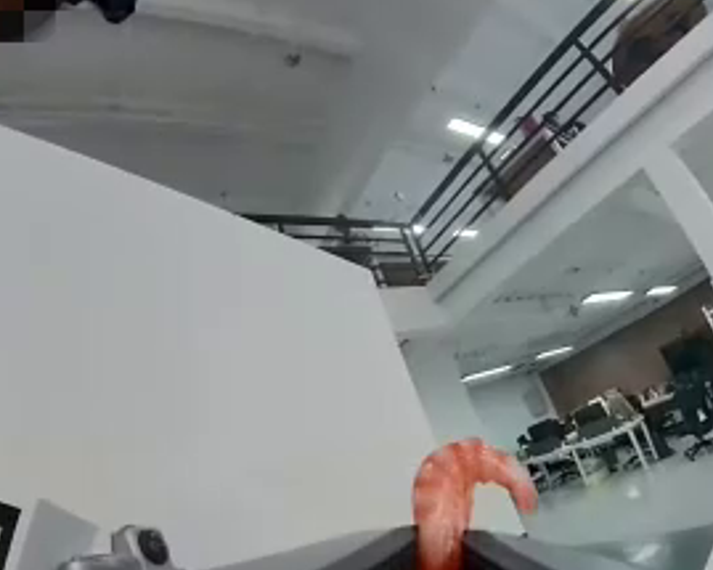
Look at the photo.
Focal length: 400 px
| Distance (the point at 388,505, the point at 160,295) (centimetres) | 93.3 |
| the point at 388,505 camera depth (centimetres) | 110.9 |
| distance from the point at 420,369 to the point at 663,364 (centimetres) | 465.6 |
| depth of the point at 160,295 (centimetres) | 118.5 |
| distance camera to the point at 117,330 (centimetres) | 105.8 |
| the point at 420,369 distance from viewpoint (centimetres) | 507.3 |
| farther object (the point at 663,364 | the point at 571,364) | point at 571,364 |
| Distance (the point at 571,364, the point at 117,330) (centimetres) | 754.8 |
